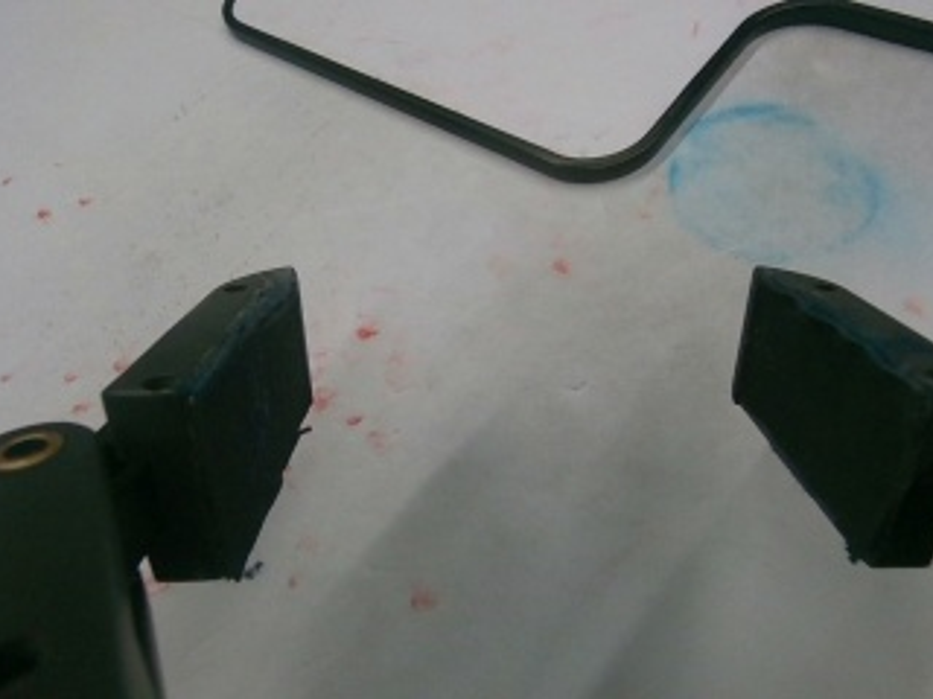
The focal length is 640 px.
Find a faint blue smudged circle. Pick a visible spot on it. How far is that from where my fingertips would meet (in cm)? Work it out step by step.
Where the fingertips would meet: at (518, 322), depth ~ 10.8 cm
Faint blue smudged circle: at (774, 196), depth ~ 14.2 cm
Forward = object depth - fingertip depth = 14.2 - 10.8 = 3.4 cm
Right of the fingertips ~ 5.9 cm
Down from the fingertips ~ -3.0 cm
Distance = sqrt(forward**2 + right**2 + down**2) = sqrt(3.4**2 + 5.9**2 + (-3.0)**2) = 7.4 cm
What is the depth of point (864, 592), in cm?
10.1
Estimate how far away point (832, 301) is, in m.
0.09
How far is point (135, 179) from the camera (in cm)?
17.8
